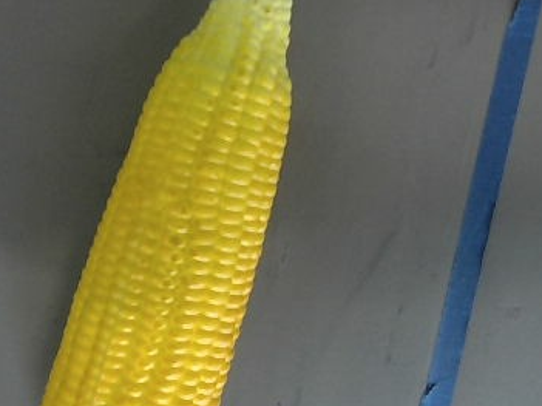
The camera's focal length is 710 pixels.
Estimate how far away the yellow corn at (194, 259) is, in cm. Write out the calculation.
Actual span ≈ 4.6 cm
Opposite edges: (98, 230), (252, 277)
Span in pixels = sqrt((252 - 98)^2 + (277 - 230)^2) = 161 px
Distance = focal length * actual span / span in pixels = 710 * 4.6 / 161 = 20.3 cm
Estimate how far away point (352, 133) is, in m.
0.229
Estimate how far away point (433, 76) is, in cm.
22.7
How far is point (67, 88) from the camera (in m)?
0.222
